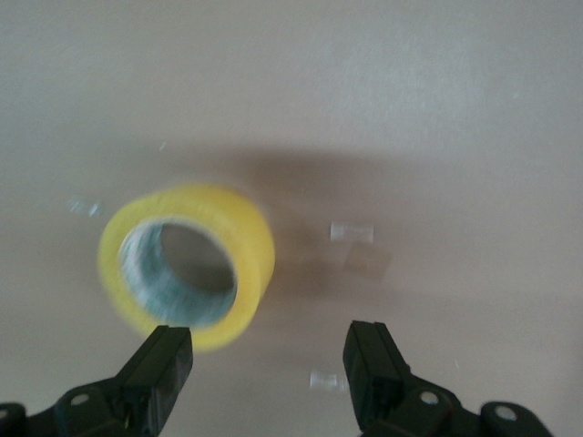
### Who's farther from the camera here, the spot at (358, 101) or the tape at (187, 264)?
tape at (187, 264)

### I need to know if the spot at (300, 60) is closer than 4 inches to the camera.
no

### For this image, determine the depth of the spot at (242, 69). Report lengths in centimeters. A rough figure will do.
23

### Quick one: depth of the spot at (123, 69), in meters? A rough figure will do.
0.24

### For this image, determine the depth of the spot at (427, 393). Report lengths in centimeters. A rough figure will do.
10

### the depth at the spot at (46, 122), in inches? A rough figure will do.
10

